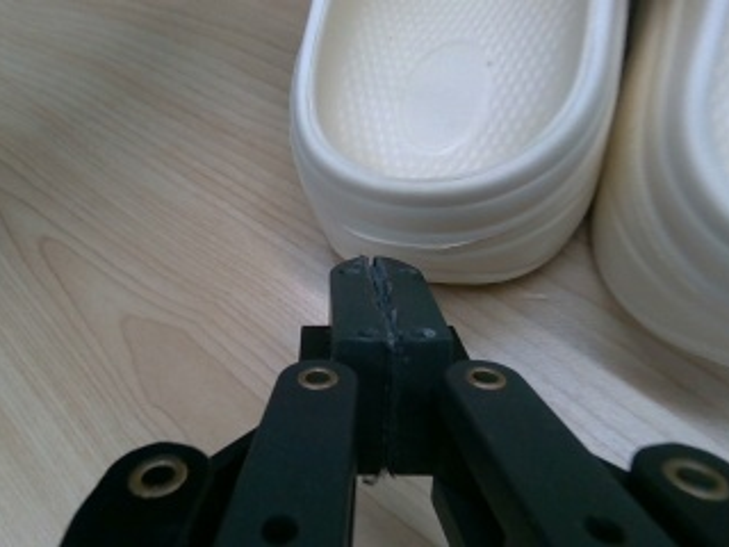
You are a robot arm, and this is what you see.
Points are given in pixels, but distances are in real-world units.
spatial distance the spot at pixel (723, 406) to the spot at pixel (137, 340): 16.3 cm
the spot at pixel (224, 33) depth estimate: 22.8 cm
the spot at pixel (137, 340) camera range: 15.7 cm
